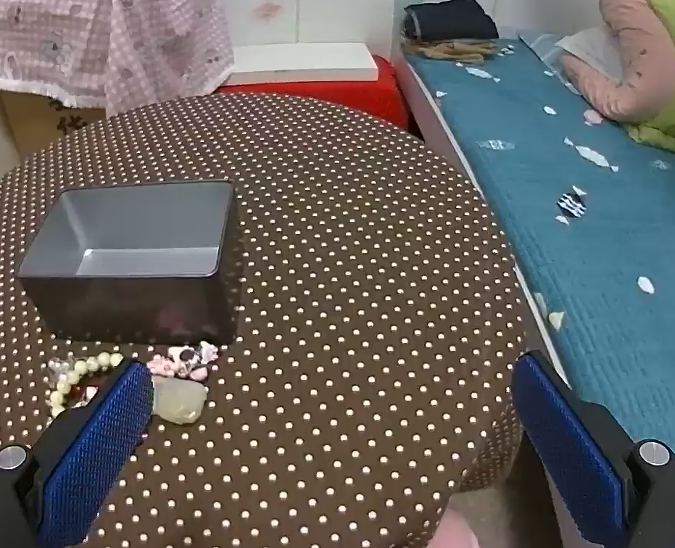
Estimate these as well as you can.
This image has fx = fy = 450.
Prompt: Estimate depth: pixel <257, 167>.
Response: 43.8 cm

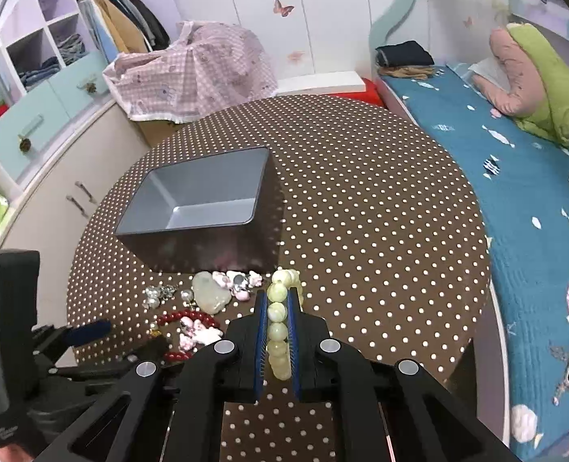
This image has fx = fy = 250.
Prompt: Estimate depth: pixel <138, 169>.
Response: 40.8 cm

